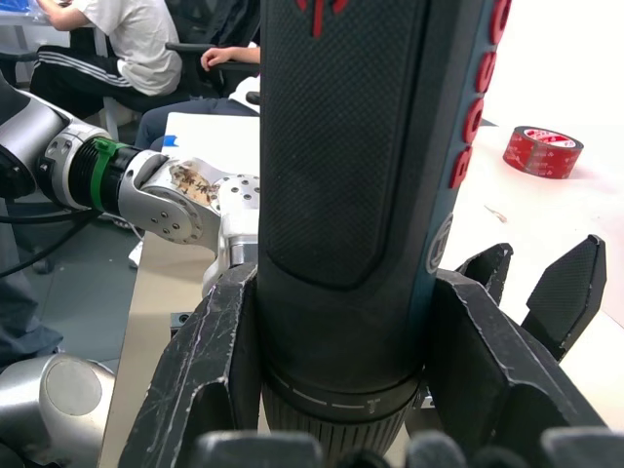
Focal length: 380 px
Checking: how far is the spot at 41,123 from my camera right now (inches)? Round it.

Estimated at 11 inches.

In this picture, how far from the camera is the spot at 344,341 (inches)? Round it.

The camera is 3 inches from the spot at 344,341.

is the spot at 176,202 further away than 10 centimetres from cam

yes

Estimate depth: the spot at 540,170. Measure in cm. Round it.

About 59 centimetres.

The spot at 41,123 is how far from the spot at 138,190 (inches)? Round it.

It comes to 4 inches.

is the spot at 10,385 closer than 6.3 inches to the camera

no

